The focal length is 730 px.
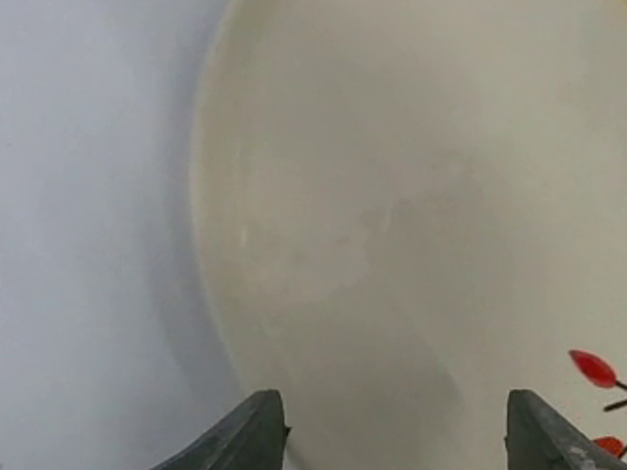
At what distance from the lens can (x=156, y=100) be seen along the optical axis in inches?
6.92

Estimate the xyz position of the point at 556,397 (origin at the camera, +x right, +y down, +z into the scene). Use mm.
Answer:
(54, 37, 161)

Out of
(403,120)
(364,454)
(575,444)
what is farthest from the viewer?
(403,120)

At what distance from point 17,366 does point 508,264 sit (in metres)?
0.108

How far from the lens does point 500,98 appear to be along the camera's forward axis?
17.9 cm

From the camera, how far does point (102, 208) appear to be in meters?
0.168

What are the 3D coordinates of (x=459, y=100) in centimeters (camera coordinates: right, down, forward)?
(3.4, -3.2, 17.8)

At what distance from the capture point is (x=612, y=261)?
0.559ft

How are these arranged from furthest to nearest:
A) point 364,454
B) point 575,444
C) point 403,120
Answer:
point 403,120 > point 364,454 > point 575,444

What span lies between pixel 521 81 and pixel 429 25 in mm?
26

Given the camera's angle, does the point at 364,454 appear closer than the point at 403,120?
Yes

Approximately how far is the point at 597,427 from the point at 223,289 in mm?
90

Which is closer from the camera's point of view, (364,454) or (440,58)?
(364,454)

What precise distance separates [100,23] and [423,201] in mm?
84

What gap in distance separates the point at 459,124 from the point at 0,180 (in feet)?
0.336

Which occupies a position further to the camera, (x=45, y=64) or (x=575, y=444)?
(x=45, y=64)

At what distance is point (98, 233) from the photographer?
16.7cm

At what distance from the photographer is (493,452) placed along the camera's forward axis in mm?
157

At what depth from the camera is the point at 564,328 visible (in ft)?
0.541

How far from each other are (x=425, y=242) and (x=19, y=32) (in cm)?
10.2

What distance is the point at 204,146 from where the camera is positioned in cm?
17.0

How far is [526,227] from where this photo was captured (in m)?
0.170

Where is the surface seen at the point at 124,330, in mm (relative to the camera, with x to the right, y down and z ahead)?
(-41, 21, 162)
